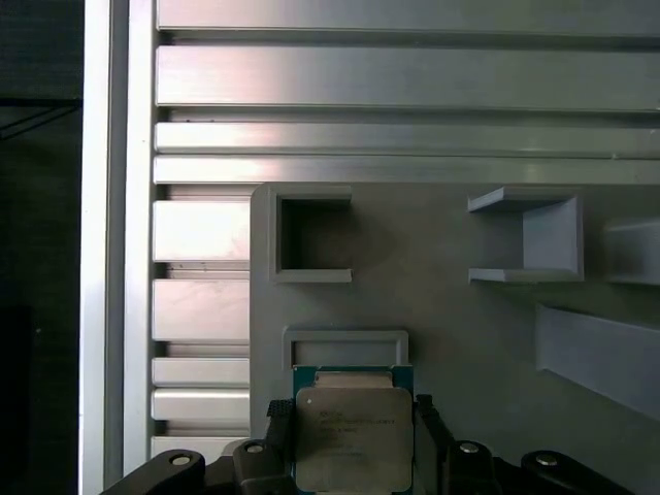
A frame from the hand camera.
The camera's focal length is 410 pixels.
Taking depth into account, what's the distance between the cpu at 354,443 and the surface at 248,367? 0.08 meters
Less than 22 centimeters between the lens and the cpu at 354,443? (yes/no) Yes
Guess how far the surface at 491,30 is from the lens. 0.21 meters
